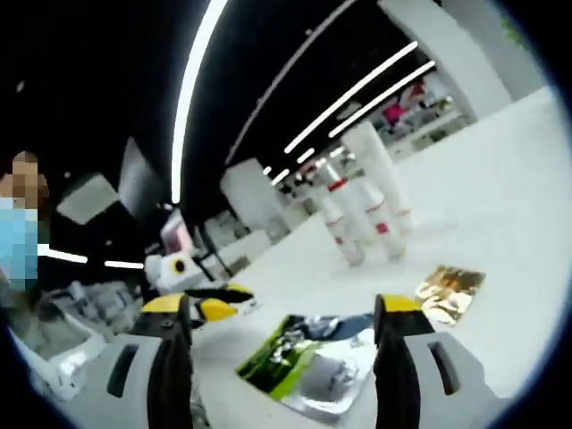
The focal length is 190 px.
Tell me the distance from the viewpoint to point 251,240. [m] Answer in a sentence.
Looking through the camera, point 251,240 is about 2.326 m away.
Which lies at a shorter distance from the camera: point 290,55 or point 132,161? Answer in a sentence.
Of the two, point 290,55 and point 132,161, the one nearest the camera is point 132,161.
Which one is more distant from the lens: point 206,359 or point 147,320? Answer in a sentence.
Of the two, point 206,359 and point 147,320, the farther is point 206,359.
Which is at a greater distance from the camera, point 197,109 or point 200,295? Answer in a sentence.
Of point 197,109 and point 200,295, the one farther from the camera is point 197,109.
